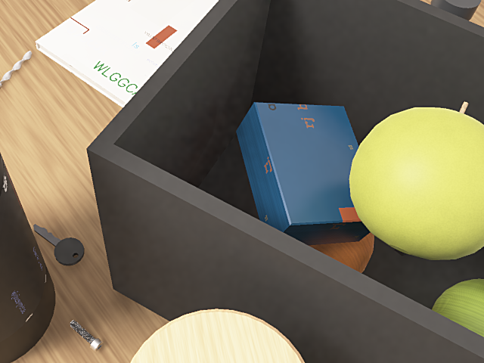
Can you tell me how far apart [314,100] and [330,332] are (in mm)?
216

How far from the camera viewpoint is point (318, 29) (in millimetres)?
399

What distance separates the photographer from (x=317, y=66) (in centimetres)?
42.4

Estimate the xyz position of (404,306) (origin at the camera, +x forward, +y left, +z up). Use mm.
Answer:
(243, -69, -53)

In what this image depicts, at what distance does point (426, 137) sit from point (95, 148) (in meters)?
0.155

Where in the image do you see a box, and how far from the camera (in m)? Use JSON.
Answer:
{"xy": [302, 170], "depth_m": 0.331}

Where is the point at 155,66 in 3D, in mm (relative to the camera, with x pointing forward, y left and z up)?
(517, 78, 104)

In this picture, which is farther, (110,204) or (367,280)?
(110,204)

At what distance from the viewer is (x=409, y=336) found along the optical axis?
0.251m

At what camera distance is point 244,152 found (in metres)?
0.358

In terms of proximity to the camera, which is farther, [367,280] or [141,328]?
[141,328]

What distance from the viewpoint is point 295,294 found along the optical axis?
0.904ft

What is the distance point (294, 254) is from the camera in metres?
0.251

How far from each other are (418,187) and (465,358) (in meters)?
0.077

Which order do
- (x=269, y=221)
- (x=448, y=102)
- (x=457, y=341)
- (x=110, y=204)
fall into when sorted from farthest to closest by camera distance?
(x=448, y=102) > (x=269, y=221) > (x=110, y=204) > (x=457, y=341)

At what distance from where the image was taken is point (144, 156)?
31.6 cm

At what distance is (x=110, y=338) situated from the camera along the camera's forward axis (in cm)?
39.1

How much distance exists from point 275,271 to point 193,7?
370 millimetres
